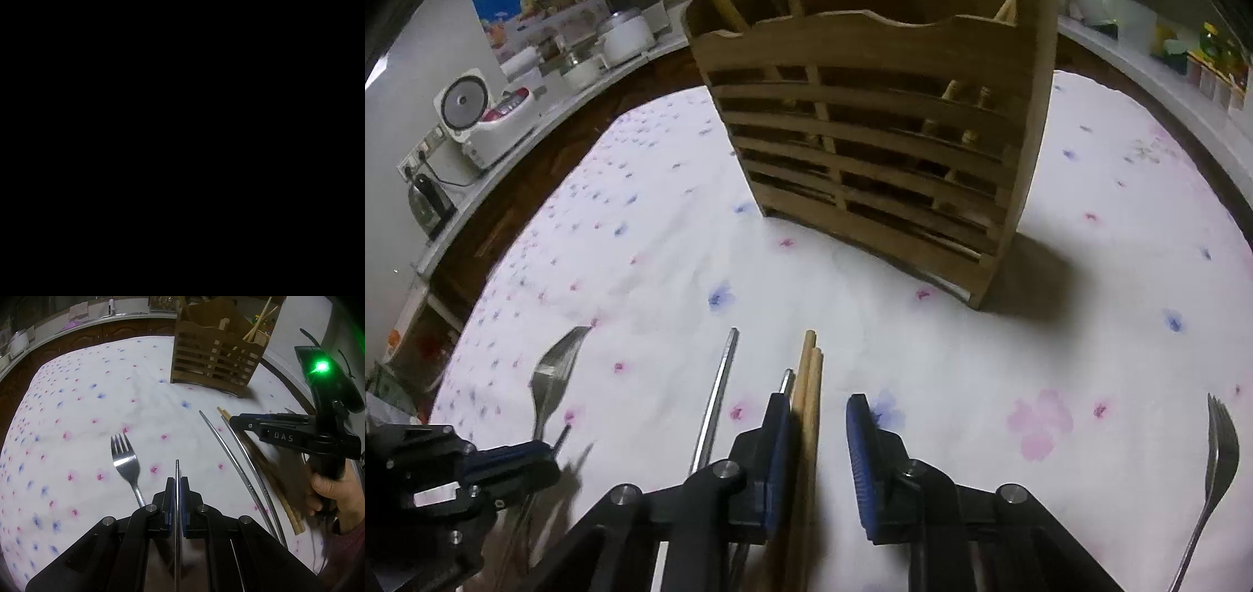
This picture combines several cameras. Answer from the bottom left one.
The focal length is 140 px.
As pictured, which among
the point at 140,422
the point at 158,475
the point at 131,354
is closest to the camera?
the point at 158,475

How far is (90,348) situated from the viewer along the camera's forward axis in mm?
310

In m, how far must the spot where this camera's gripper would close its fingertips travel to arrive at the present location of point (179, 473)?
0.012

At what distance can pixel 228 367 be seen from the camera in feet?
0.648

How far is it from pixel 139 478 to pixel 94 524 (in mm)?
68

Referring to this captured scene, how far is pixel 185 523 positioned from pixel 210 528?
15 millimetres

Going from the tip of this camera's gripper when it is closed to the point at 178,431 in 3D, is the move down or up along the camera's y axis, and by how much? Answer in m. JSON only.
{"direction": "up", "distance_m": 0.052}

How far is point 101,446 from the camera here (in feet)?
0.483

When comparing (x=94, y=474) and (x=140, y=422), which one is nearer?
(x=94, y=474)

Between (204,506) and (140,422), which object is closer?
(204,506)

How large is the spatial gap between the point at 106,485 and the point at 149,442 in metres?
0.067

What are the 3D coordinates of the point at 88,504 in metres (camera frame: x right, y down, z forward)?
(-0.087, 0.059, 0.111)

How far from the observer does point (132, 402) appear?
0.628 feet

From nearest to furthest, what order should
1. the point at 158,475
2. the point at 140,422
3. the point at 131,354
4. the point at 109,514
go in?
the point at 109,514 → the point at 158,475 → the point at 140,422 → the point at 131,354

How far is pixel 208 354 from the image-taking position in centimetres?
18.4

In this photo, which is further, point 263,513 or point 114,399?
point 114,399

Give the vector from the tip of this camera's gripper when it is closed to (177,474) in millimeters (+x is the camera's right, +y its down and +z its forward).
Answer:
(2, -6, 7)

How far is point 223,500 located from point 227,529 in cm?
7.4

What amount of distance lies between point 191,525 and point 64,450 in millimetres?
165

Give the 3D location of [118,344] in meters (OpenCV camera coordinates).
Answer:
(-0.172, -0.305, 0.320)

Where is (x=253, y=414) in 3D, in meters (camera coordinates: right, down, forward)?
(0.112, -0.045, 0.176)

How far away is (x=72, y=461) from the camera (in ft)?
0.428

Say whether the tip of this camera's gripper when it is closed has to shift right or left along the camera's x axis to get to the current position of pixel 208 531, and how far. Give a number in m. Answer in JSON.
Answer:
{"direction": "right", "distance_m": 0.017}

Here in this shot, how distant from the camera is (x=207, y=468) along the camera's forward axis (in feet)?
0.501

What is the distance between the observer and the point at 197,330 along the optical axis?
0.496 feet

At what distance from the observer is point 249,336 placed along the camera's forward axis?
0.563 feet

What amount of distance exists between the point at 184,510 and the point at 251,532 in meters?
0.043
